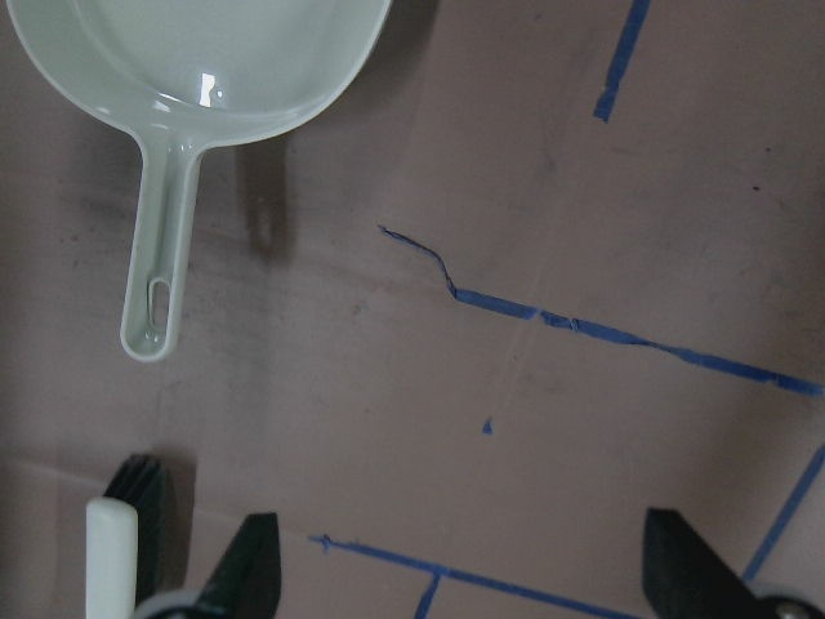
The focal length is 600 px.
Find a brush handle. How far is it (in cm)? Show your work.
Pixel: (110, 516)
Edges: (87, 557), (137, 558)
Size in pixels = sqrt((137 - 87)^2 + (558 - 557)^2) = 50 px
Real size ≈ 3.8 cm
Depth = focal length * real size / size in pixels = 600 * 3.8 / 50 = 45.6 cm
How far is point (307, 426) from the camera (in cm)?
46.6
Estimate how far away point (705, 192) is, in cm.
38.0
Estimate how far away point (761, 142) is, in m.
0.367
